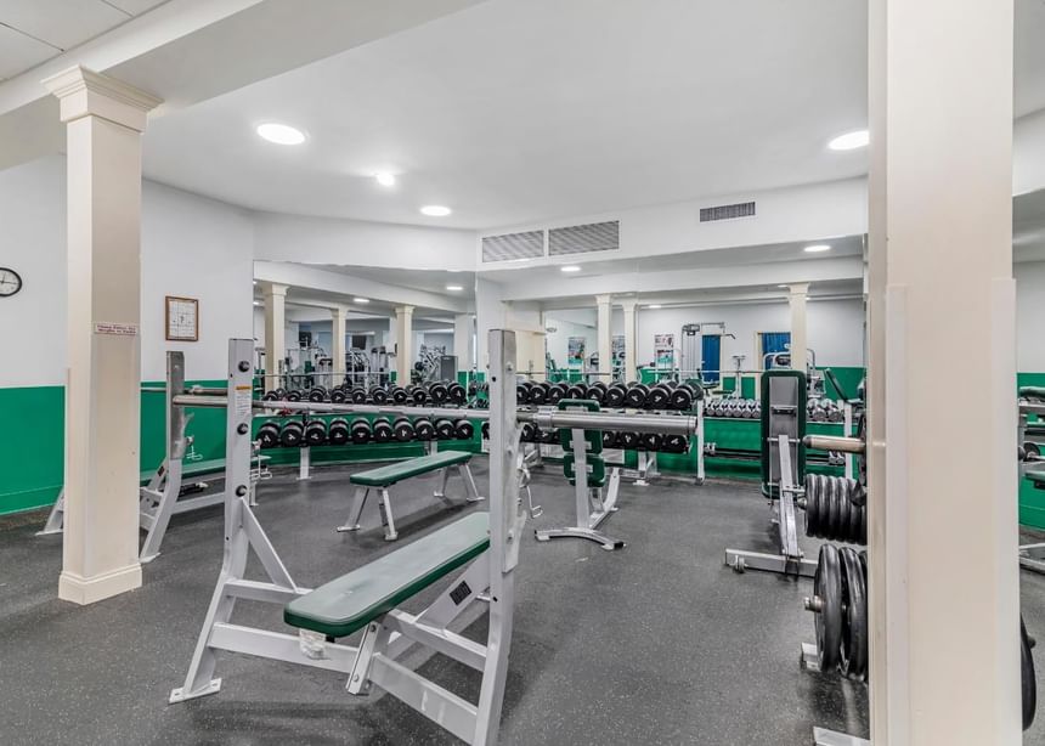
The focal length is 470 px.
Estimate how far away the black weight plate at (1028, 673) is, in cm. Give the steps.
Edge pixels: (1022, 615), (1024, 730)
Actual size ≈ 20.7 cm
Size in pixels = √((1024 − 1022)² + (730 − 615)²) = 115 px
Distance = focal length × actual size ÷ size in pixels = 470 × 20.7 ÷ 115 = 84.6 cm
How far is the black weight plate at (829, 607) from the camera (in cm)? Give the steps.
Edge pixels: (828, 544), (828, 670)
Actual size ≈ 34.6 cm
Size in pixels = 670 − 544 = 126 px
Distance = focal length × actual size ÷ size in pixels = 470 × 34.6 ÷ 126 = 129.1 cm
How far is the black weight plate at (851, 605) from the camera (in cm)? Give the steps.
Edge pixels: (852, 549), (856, 678)
Actual size ≈ 33.5 cm
Size in pixels = √((856 − 852)² + (678 − 549)²) = 129 px
Distance = focal length × actual size ÷ size in pixels = 470 × 33.5 ÷ 129 = 122.1 cm
